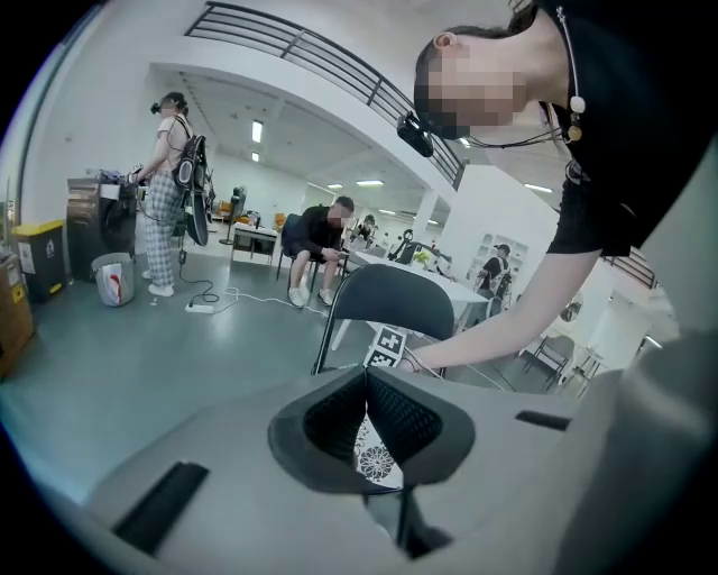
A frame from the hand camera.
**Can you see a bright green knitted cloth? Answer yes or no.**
no

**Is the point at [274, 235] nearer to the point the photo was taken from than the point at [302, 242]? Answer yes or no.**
no

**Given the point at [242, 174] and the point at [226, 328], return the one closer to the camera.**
Out of the point at [242, 174] and the point at [226, 328], closest to the camera is the point at [226, 328].

